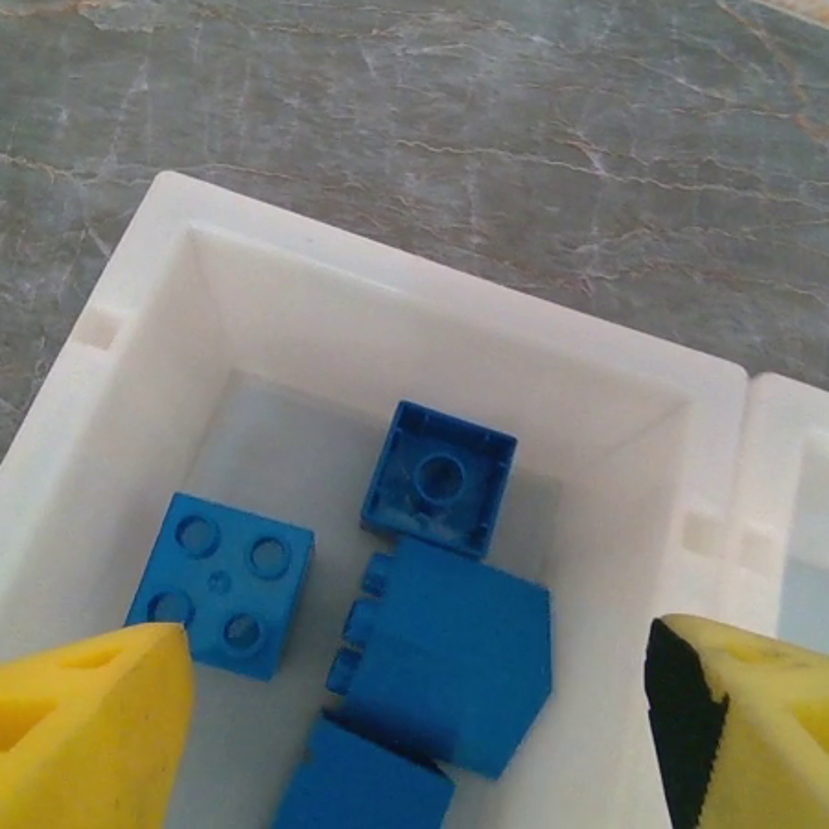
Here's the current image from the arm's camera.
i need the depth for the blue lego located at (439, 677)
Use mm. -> 155 millimeters.
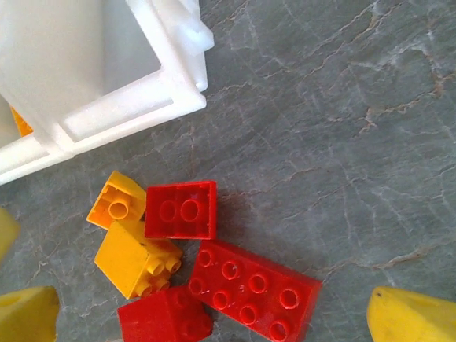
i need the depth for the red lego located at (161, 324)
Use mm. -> 163 millimeters.
